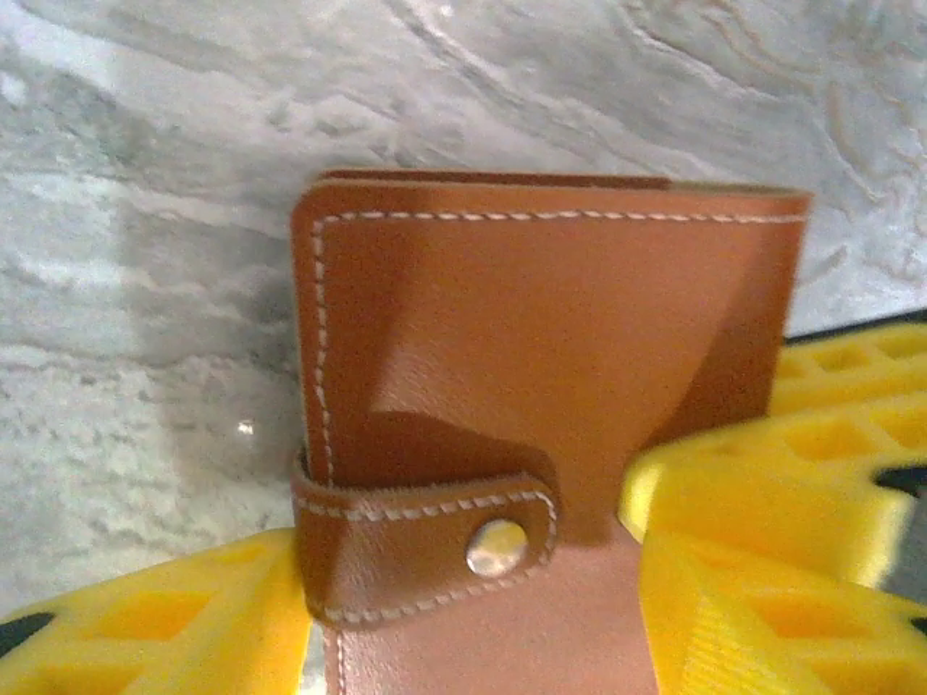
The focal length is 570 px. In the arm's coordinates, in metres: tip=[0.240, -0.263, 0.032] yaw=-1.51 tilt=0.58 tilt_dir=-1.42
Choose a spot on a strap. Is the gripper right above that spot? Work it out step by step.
Strap: pixel (420, 543)
Spot straight below the gripper: (478, 562)
Offset right in the picture ≈ -0.011 m
Offset up in the picture ≈ 0.012 m
Picture right, in the arm's axes = (cos(yaw), sin(yaw)) = (cos(-1.51), sin(-1.51)) = (0.061, -0.998)
Picture up, in the arm's axes = (-sin(yaw), cos(yaw)) = (0.998, 0.061)
Move = offset right × picture right + offset up × picture up = -0.011 × (0.061, -0.998) + 0.012 × (0.998, 0.061) = (0.011, 0.012) m
New position = tip + move = (0.240, -0.263) + (0.011, 0.012) = (0.251, -0.251) m
Distance to move = √(0.011² + 0.012²) = 0.016 m
Lined up (within 0.02 m)? 0.016 < 0.02, so yes
